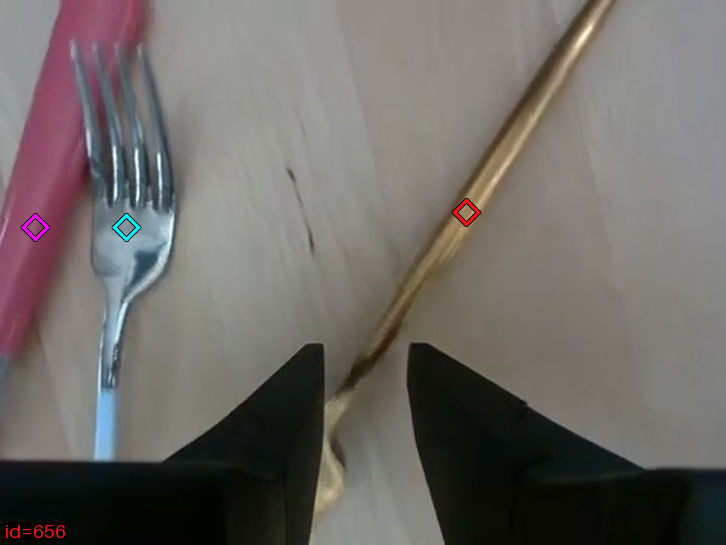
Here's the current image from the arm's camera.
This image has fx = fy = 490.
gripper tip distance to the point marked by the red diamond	41 millimetres.
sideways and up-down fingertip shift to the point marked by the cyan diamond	Left 58 millimetres, up 25 millimetres.
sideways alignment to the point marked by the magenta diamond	Left 79 millimetres.
